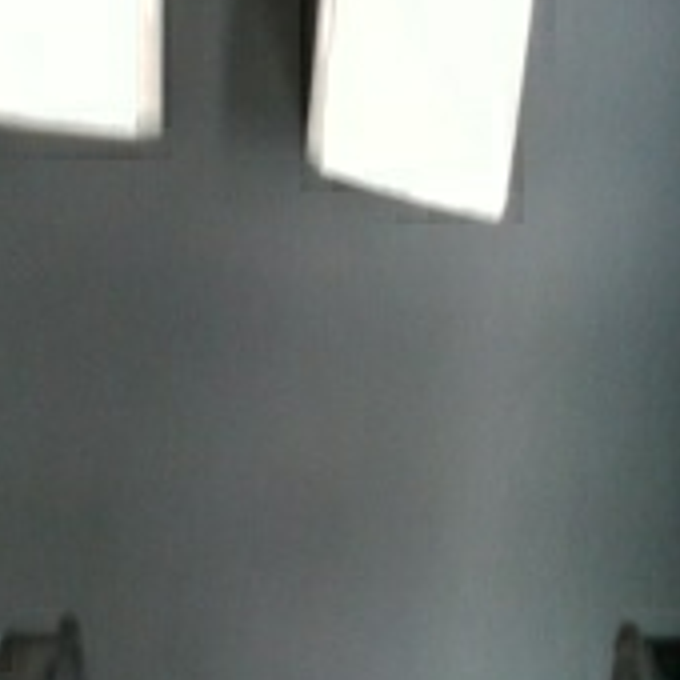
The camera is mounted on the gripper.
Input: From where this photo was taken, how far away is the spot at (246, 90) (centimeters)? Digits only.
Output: 12.8
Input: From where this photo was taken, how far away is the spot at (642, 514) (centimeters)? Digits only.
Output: 15.1
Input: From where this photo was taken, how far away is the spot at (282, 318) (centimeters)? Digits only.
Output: 13.5
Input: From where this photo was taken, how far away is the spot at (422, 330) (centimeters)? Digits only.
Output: 14.0
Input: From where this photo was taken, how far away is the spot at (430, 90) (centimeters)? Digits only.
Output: 9.8
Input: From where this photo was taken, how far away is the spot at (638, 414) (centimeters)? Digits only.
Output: 14.9
